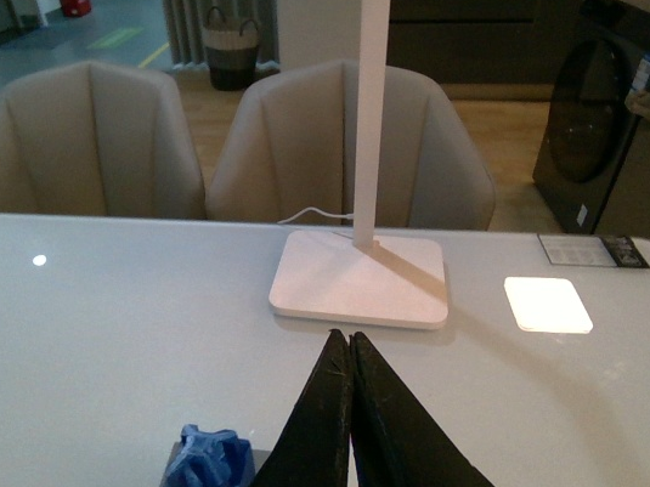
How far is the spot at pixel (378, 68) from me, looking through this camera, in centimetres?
Roughly 53.9 centimetres.

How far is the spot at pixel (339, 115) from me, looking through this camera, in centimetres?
Roughly 86.8 centimetres.

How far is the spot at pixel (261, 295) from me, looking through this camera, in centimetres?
Roughly 63.7 centimetres.

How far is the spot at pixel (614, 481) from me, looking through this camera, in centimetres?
Roughly 43.7 centimetres.

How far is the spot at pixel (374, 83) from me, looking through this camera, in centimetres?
Roughly 54.6 centimetres.

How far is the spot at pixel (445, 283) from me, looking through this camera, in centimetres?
Roughly 65.0 centimetres.

